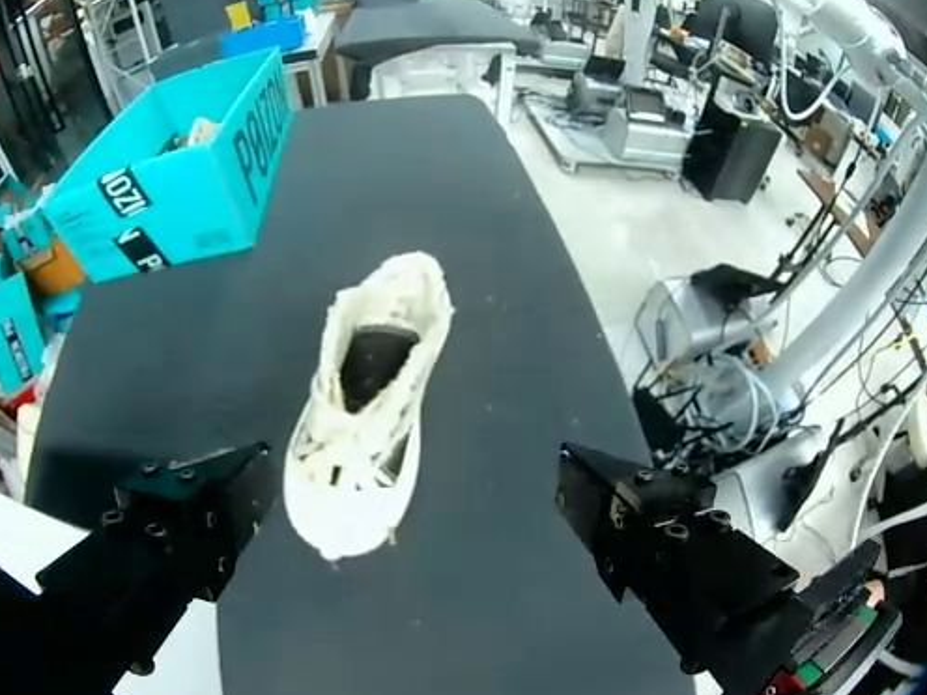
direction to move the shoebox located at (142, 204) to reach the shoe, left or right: right
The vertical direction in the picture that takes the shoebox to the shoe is down.
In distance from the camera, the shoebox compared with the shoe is farther.
